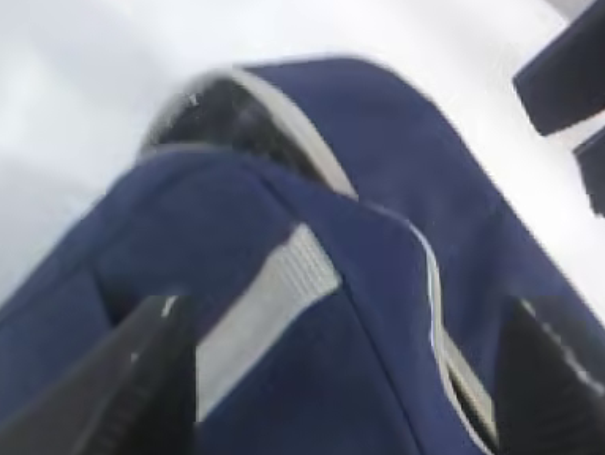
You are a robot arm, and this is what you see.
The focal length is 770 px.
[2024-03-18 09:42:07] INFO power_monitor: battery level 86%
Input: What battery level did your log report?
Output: 86%
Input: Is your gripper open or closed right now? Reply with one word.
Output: Open
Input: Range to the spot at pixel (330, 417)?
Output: Depth: 21.5 cm.
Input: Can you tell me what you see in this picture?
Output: A navy blue fabric bag with light-coloured trim and a pale strap lies partly open on a white surface, with dark gripper fingers at the lower edges of the view.
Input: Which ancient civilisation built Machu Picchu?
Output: The Inca
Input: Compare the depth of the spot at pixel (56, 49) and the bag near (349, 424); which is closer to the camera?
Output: The bag near (349, 424) is the nearer one.
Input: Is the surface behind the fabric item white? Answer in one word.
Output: Yes
